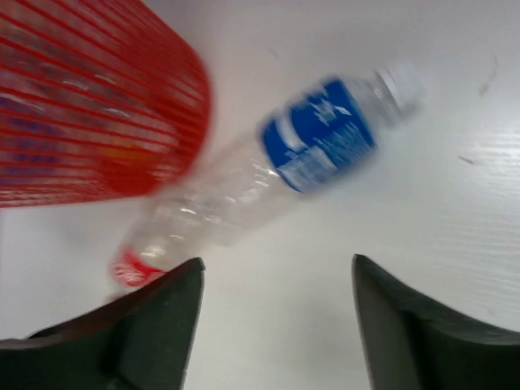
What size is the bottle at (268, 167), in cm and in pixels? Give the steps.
Physical size ≈ 29.8 cm
Edge pixels: (111, 270), (414, 73)
Size in pixels = √((414 − 111)² + (270 − 73)²) = 361 px
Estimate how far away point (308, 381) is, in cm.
29.8
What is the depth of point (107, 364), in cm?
6.2
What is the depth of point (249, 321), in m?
0.32
